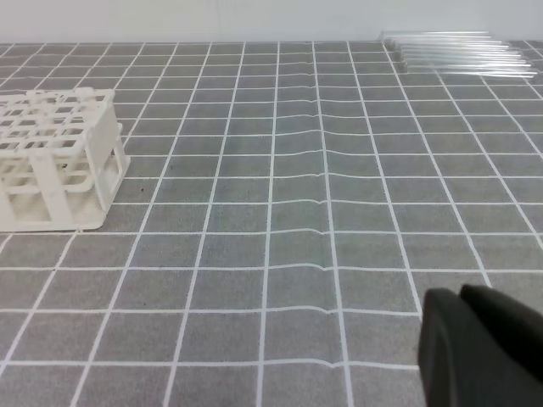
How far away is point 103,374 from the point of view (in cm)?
28.1

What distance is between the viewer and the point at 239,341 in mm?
295

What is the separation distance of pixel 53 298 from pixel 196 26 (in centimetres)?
50.6

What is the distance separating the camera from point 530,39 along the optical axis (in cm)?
70.8

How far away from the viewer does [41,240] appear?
377 mm

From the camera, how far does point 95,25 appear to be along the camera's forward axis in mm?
728

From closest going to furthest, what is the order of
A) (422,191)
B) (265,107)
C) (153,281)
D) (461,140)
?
(153,281), (422,191), (461,140), (265,107)

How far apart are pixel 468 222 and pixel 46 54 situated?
0.593m

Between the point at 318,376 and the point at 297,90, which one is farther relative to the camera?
the point at 297,90

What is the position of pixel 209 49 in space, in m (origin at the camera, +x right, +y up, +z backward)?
(-0.072, 0.228, -0.703)

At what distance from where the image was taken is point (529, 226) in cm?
37.3

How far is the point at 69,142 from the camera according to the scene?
0.367 m

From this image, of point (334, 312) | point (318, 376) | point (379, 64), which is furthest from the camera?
point (379, 64)

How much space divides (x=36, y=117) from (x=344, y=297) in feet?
0.878

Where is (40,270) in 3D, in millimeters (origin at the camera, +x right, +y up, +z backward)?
(-150, -35, -351)

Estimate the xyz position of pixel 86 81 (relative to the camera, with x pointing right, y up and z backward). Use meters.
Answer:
(-0.210, 0.163, -0.621)

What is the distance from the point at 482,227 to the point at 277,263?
152 mm

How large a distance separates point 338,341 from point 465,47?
531 millimetres

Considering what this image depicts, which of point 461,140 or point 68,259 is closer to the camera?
point 68,259

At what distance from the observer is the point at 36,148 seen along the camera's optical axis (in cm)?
34.7

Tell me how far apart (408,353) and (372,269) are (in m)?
0.069

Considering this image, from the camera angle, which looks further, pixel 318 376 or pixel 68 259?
pixel 68 259

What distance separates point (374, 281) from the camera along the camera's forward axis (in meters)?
0.330
